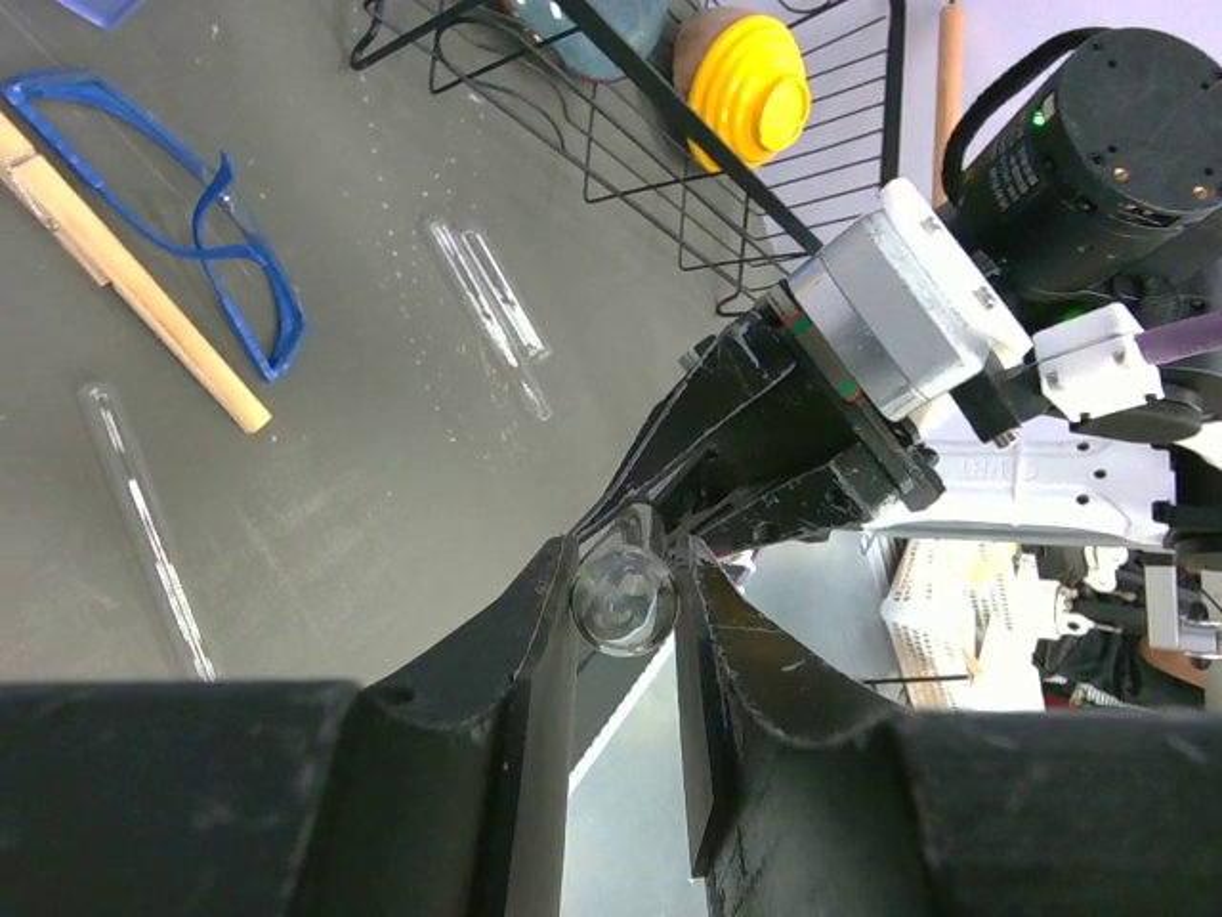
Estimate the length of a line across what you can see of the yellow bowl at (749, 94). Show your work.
Actual size ~ 9.9 cm
Edges: (713, 42), (800, 130)
Size in pixels = sqrt((800 - 713)**2 + (130 - 42)**2) = 124 px
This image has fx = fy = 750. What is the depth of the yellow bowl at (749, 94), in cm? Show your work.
Distance from the camera = focal length * actual size / size in pixels = 750 * 9.9 / 124 = 59.9 cm
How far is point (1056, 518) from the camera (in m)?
0.479
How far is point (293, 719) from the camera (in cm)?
3.3
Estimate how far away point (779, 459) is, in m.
0.238
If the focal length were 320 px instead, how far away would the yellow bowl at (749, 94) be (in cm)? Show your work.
Distance from the camera = focal length * actual size / size in pixels = 320 * 9.9 / 124 = 25.5 cm
